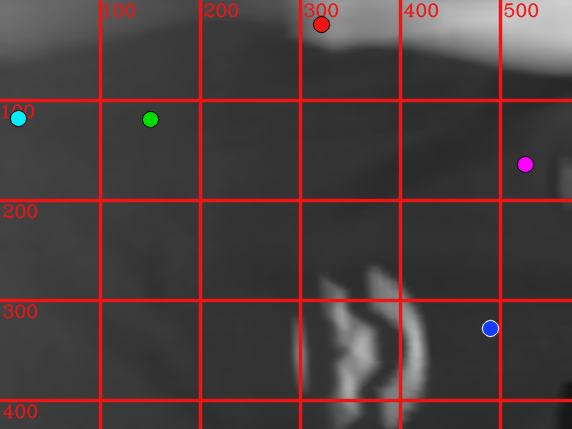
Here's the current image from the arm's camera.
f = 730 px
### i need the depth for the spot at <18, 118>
Around 24.5 inches.

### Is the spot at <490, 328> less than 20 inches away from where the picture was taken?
Yes.

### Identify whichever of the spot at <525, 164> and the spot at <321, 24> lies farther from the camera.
The spot at <321, 24>.

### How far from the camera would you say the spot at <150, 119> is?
Around 23.2 inches.

